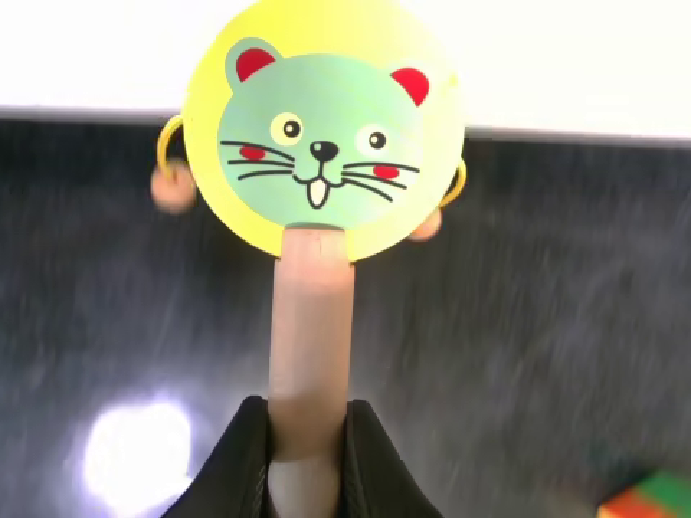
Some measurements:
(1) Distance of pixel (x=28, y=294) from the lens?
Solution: 0.209 m
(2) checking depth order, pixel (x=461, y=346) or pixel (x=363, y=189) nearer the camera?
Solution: pixel (x=363, y=189)
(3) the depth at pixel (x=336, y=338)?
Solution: 0.078 m
